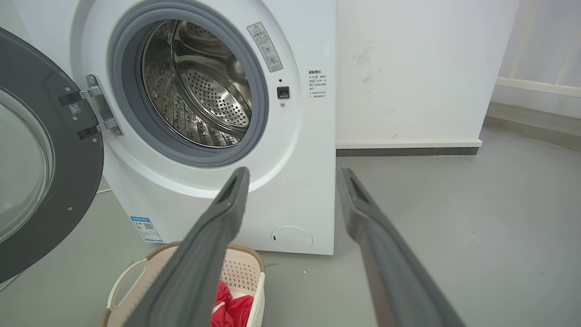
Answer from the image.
> In terms of distance to the camera, which is greater: the dark baseboard at <408, 151> or the spot at <493, 282>? Reply in plain English.
Looks like the dark baseboard at <408, 151>.
> In this picture, how far from the camera is the spot at <173, 91>? No need to be exact. Reply in plain English.
Its depth is about 79cm.
> How far is the door at <41, 172> from me, looking through this camera? No need to be exact. Reply in plain English.
I'd estimate 41cm.
